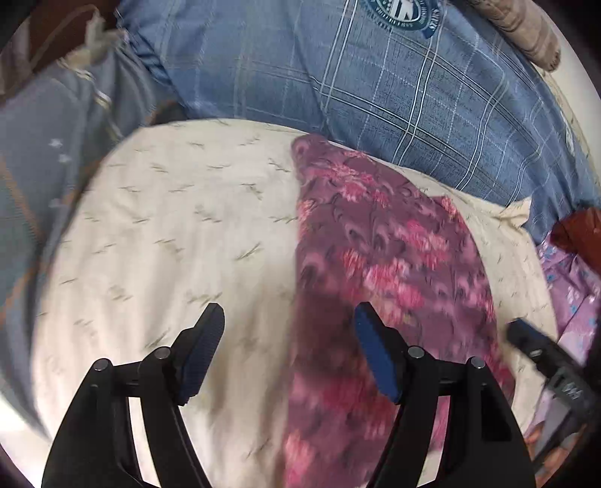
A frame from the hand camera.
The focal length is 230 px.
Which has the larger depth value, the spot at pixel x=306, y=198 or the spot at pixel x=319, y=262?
spot at pixel x=306, y=198
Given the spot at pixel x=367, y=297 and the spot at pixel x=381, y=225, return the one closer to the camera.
spot at pixel x=367, y=297
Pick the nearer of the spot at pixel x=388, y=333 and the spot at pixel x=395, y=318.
spot at pixel x=388, y=333
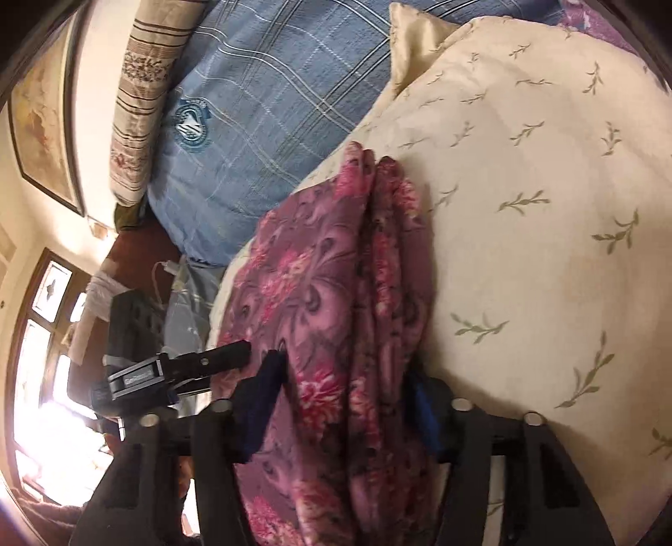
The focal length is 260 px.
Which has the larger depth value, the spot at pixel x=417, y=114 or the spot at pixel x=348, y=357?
spot at pixel x=417, y=114
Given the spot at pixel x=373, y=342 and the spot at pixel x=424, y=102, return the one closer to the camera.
spot at pixel x=373, y=342
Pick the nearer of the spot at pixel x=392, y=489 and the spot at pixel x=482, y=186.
spot at pixel x=392, y=489
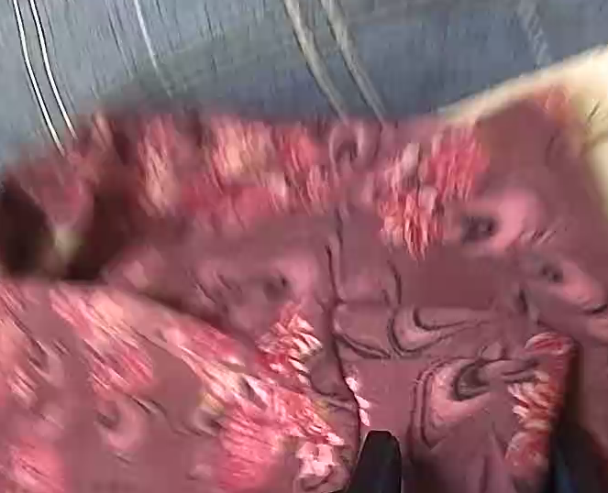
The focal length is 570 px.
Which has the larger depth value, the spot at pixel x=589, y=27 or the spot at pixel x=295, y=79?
spot at pixel x=295, y=79
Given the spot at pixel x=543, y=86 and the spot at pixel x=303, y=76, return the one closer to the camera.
spot at pixel x=543, y=86
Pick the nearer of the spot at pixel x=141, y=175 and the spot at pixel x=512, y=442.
spot at pixel x=512, y=442
